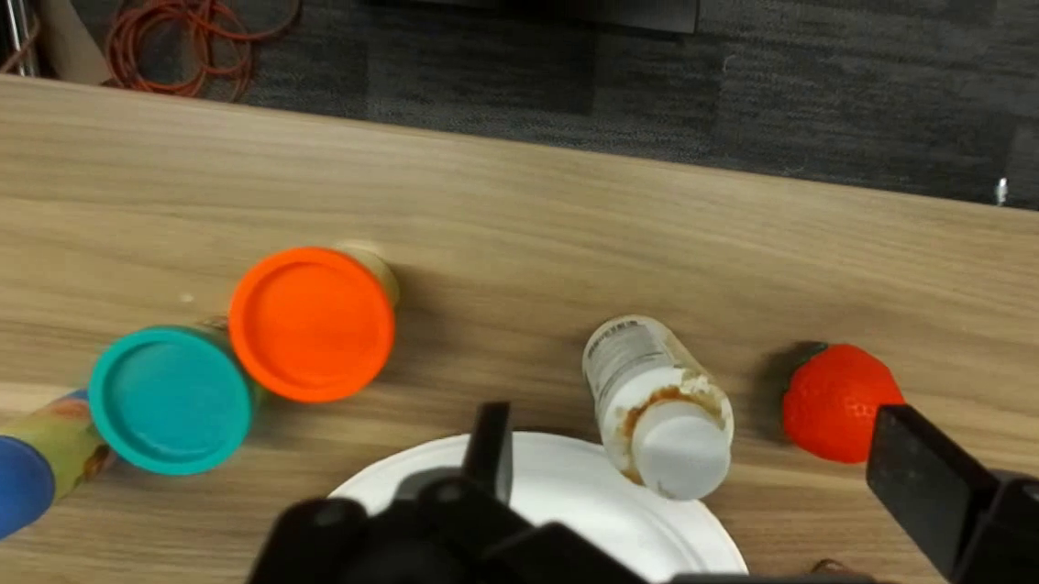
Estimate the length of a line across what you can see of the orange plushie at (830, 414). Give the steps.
Real size ≈ 4.4 cm
Endpoints: (807, 450), (870, 355)
Apparent size = sqrt((870 - 807)^2 + (450 - 355)^2) = 114 px
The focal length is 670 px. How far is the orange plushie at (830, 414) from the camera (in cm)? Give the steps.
Depth = focal length * real size / apparent size = 670 * 4.4 / 114 = 25.9 cm
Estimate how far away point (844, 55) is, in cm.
130.0
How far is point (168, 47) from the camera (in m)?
1.224
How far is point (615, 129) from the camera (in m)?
1.307
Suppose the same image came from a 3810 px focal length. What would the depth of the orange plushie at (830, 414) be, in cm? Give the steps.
Depth = focal length * real size / apparent size = 3810 * 4.4 / 114 = 147.1 cm
